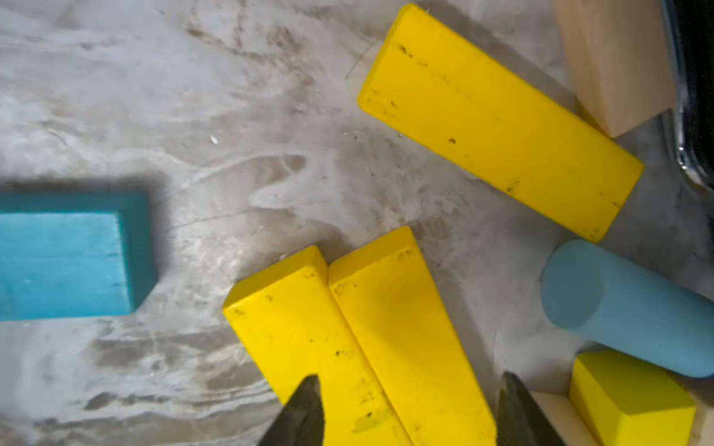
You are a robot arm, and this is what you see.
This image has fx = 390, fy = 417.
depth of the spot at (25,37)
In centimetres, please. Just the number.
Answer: 10.8
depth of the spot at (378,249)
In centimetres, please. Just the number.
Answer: 12.6
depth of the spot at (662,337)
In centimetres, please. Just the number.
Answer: 11.9
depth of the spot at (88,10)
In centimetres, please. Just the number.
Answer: 10.6
